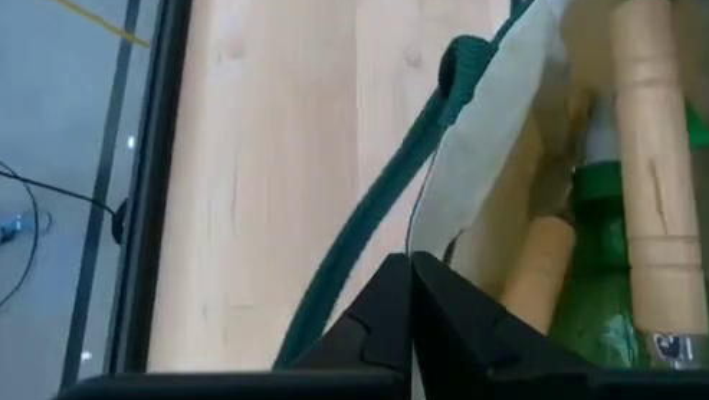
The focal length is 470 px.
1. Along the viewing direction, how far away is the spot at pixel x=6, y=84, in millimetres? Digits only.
2007
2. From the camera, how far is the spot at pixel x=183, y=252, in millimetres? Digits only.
339
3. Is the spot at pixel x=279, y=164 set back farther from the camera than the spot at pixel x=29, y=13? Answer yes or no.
no
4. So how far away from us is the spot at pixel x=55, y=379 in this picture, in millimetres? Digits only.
1449
